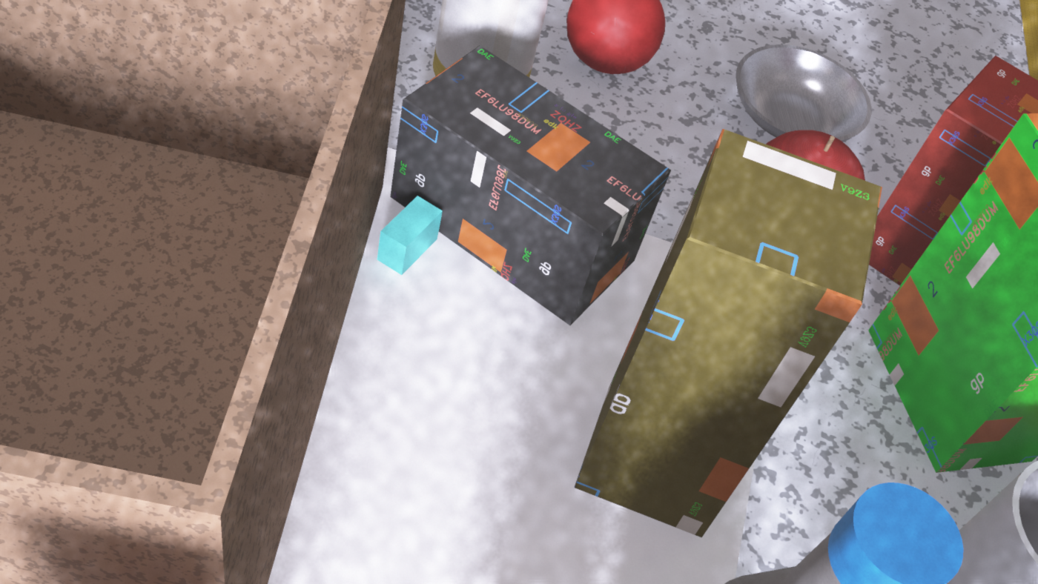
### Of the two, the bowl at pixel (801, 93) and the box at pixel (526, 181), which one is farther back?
The bowl

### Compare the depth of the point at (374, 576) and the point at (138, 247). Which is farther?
The point at (138, 247)

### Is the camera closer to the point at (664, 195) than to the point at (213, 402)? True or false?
False

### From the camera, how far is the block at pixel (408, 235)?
59.8 centimeters

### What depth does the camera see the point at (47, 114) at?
62.7 centimeters

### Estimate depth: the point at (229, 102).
60.2 centimeters

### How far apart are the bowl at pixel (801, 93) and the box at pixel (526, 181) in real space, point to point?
29.0 centimeters

